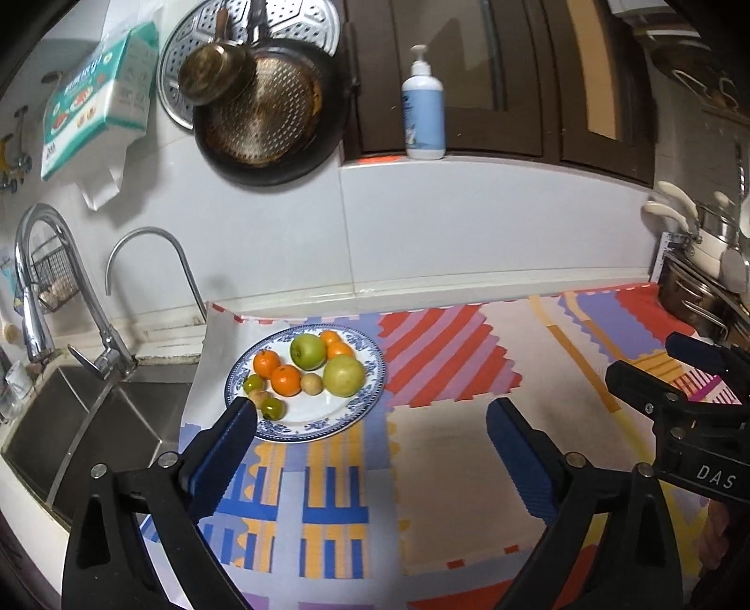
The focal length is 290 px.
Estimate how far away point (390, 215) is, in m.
0.393
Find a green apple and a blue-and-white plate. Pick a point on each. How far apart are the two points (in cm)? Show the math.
Green apple: pixel (345, 373), depth ~ 31.2 cm
Blue-and-white plate: pixel (313, 418), depth ~ 30.6 cm
Gap across the image ~ 6.2 cm
Depth gap = 31.2 - 30.6 = 0.6 cm
Total distance = sqrt(gap across the image**2 + depth gap**2) = sqrt(6.2**2 + 0.6**2) = 6.2 cm
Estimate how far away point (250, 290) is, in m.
0.446
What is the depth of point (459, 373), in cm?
34.6
